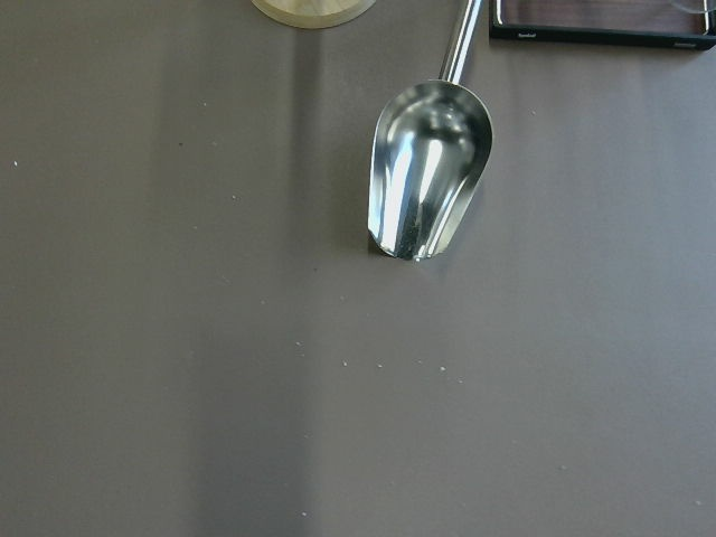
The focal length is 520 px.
How far away from the viewer does pixel column 526, row 354 sit? Tell me briefly.
=> 431 millimetres, roughly.
How far away from the viewer does pixel column 391, row 276 sit? Tell me briefly.
=> 444 millimetres, roughly.
How far away from the viewer does pixel column 162, row 363 sit? Tell me briefly.
=> 431 millimetres, roughly.
How far away from the viewer does pixel column 225, row 431 sit? Tell me briefly.
=> 421 millimetres, roughly.
How far away from the viewer does pixel column 222, row 165 sit? Tell me briefly.
=> 463 millimetres, roughly.
